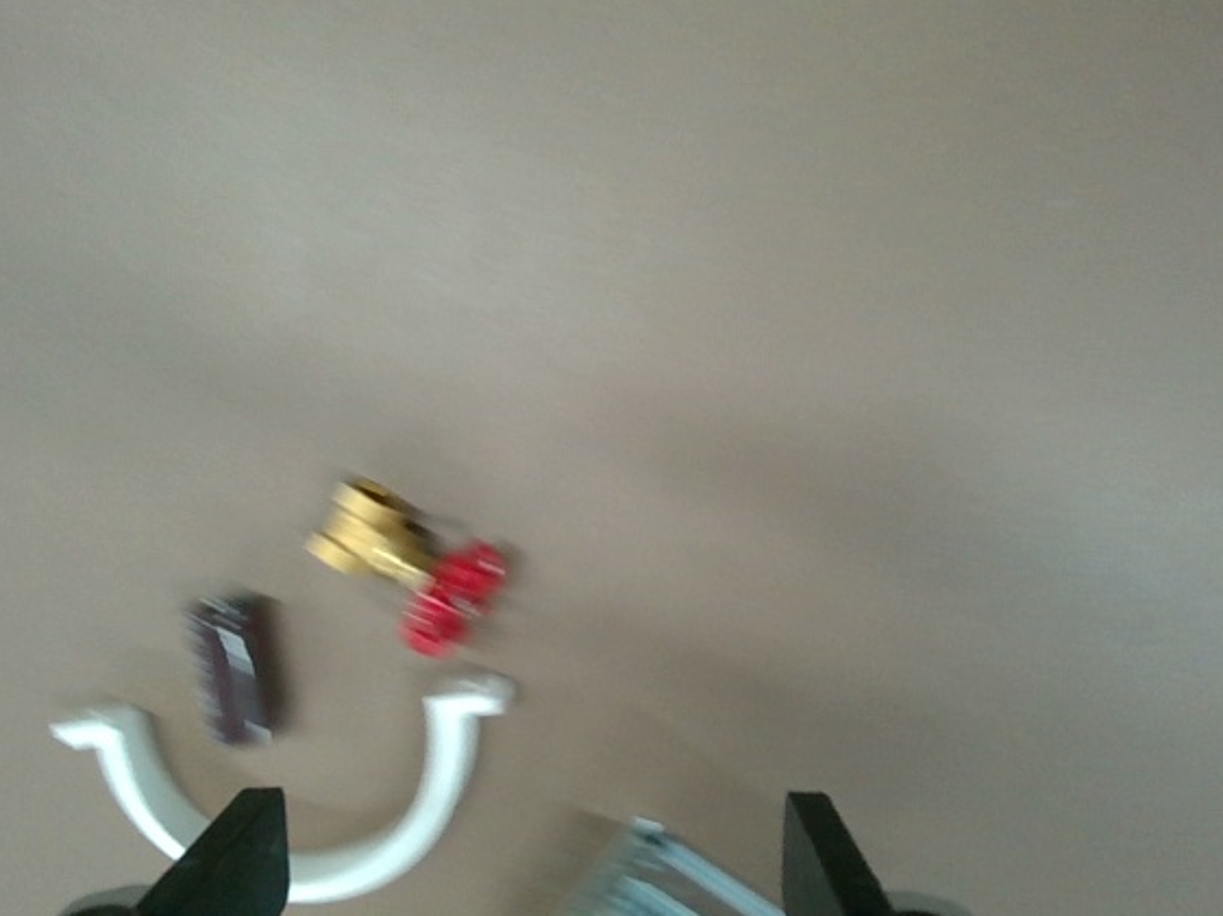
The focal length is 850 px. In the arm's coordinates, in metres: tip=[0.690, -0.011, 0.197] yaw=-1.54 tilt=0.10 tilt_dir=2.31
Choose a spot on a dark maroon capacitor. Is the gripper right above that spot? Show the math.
Dark maroon capacitor: pixel (229, 629)
Going straight down, the gripper lands at: (598, 593)
Offset right in the picture ≈ -0.156 m
Offset up in the picture ≈ -0.012 m
Picture right, in the arm's axes = (cos(yaw), sin(yaw)) = (cos(-1.54), sin(-1.54)) = (0.031, -1.000)
Picture up, in the arm's axes = (-sin(yaw), cos(yaw)) = (1.000, 0.031)
Move = offset right × picture right + offset up × picture up = -0.156 × (0.031, -1.000) + (-0.012) × (1.000, 0.031) = (-0.017, 0.156) m
Goal = tip + move = (0.690, -0.011) + (-0.017, 0.156) = (0.673, 0.145) m
Length of the move = √((-0.017)² + 0.156²) = 0.157 m
Lined up (within 0.02 m)? 0.157 ≥ 0.02, so no
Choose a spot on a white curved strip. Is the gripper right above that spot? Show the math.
White curved strip: pixel (118, 732)
Going straight down, the gripper lands at: (598, 593)
Offset right in the picture ≈ -0.215 m
Offset up in the picture ≈ -0.060 m
Picture right, in the arm's axes = (cos(yaw), sin(yaw)) = (cos(-1.54), sin(-1.54)) = (0.031, -1.000)
Picture up, in the arm's axes = (-sin(yaw), cos(yaw)) = (1.000, 0.031)
Move = offset right × picture right + offset up × picture up = -0.215 × (0.031, -1.000) + (-0.060) × (1.000, 0.031) = (-0.067, 0.213) m
Goal = tip + move = (0.690, -0.011) + (-0.067, 0.213) = (0.623, 0.202) m
Length of the move = √((-0.067)² + 0.213²) = 0.223 m
Lined up (within 0.02 m)? 0.223 ≥ 0.02, so no
